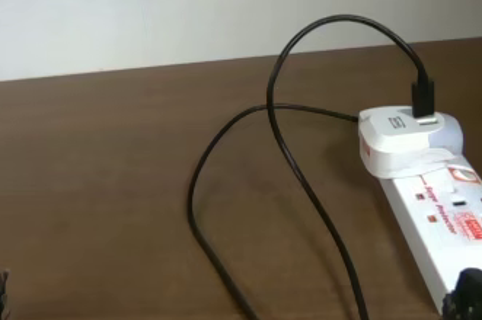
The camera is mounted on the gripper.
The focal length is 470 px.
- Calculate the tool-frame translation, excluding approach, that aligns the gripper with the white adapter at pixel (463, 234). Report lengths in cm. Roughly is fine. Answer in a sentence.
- The sideways and vertical offset from the gripper's axis to the white adapter at pixel (463, 234) is 14 cm to the right and 12 cm down.
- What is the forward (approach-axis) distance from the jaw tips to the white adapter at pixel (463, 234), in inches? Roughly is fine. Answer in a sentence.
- The approach-axis offset between the TCP and the white adapter at pixel (463, 234) is 6 in.
